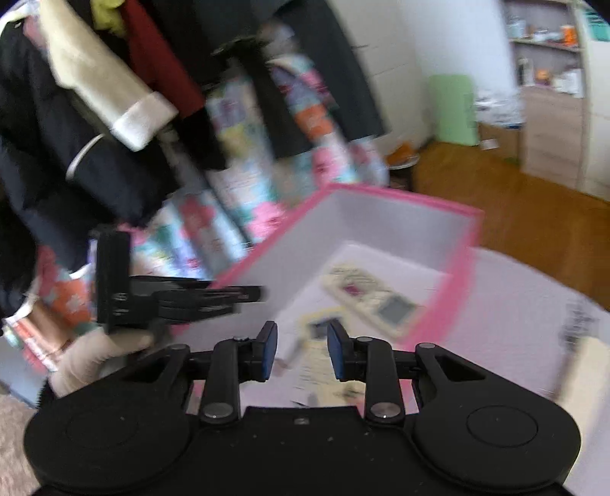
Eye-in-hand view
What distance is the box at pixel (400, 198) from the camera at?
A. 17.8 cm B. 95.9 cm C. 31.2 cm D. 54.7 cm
C
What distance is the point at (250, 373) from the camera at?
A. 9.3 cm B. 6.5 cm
A
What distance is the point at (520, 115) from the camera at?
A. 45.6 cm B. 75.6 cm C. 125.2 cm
C
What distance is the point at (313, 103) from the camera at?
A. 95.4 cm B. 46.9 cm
A
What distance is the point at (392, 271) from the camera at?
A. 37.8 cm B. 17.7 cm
A
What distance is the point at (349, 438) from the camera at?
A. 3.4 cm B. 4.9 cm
B
